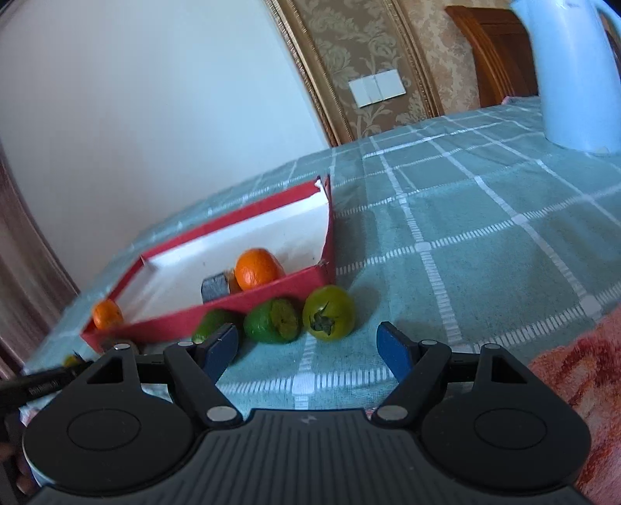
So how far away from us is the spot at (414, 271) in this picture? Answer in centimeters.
~19.8 cm.
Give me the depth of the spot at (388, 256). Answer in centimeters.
~22.4 cm.
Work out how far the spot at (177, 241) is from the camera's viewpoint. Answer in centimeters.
~40.0 cm.
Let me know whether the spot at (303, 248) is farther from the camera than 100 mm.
Yes.
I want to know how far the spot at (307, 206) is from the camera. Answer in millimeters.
~357 mm.
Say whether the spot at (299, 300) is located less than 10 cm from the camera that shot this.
No.
